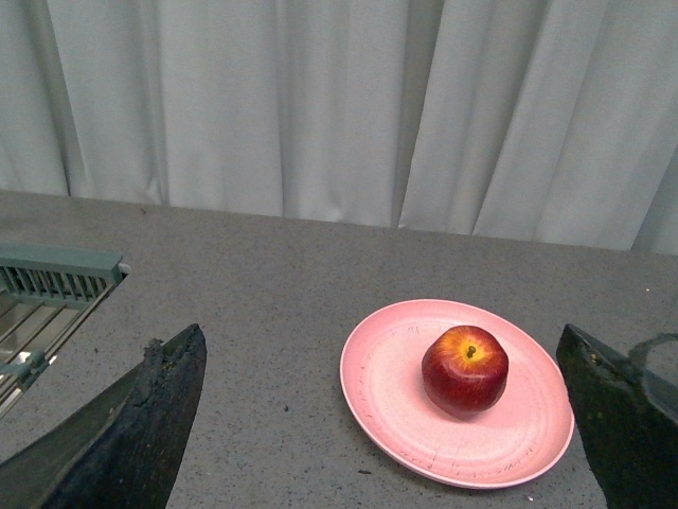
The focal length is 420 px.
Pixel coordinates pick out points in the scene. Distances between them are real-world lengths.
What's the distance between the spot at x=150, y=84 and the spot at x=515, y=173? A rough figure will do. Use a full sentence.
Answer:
Measured point to point, the spot at x=150, y=84 and the spot at x=515, y=173 are 59 centimeters apart.
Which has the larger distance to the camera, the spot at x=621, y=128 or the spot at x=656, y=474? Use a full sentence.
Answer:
Between the spot at x=621, y=128 and the spot at x=656, y=474, the one lying at greater depth is the spot at x=621, y=128.
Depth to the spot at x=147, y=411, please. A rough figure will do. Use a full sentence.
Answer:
The distance from the camera to the spot at x=147, y=411 is 7 centimeters.
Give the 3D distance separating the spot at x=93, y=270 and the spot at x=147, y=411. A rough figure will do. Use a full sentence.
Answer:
The spot at x=93, y=270 and the spot at x=147, y=411 are 62 centimeters apart.
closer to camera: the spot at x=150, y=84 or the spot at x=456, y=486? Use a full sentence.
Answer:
Out of the spot at x=150, y=84 and the spot at x=456, y=486, closest to the camera is the spot at x=456, y=486.
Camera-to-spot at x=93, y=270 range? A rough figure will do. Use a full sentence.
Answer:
The distance from the camera to the spot at x=93, y=270 is 60 centimeters.
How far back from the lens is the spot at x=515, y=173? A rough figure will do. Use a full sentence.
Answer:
From the lens, the spot at x=515, y=173 is about 65 centimeters away.
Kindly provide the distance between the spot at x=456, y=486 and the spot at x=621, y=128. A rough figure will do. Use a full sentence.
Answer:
The spot at x=456, y=486 and the spot at x=621, y=128 sit about 55 centimeters from each other.
